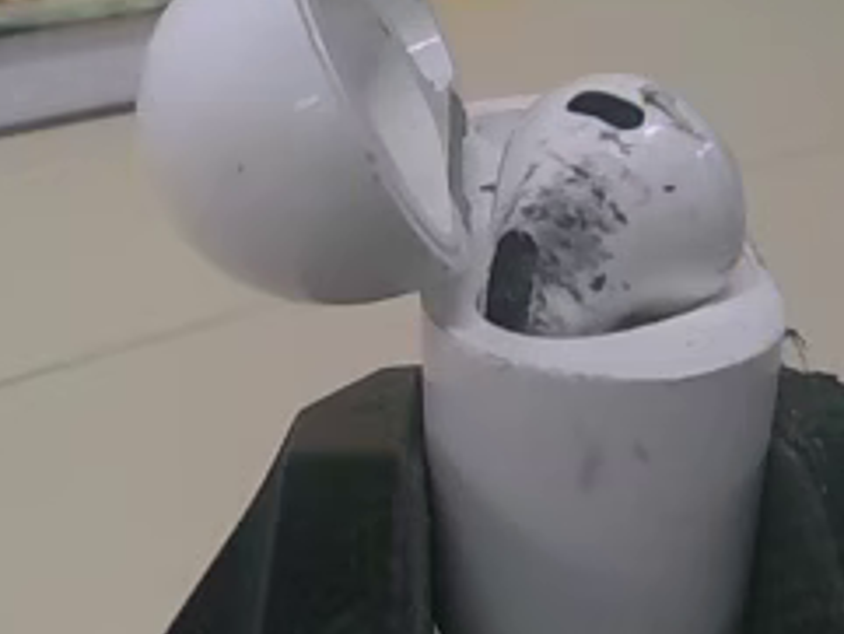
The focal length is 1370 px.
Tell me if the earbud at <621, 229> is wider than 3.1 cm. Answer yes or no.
No.
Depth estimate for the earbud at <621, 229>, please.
72 mm.
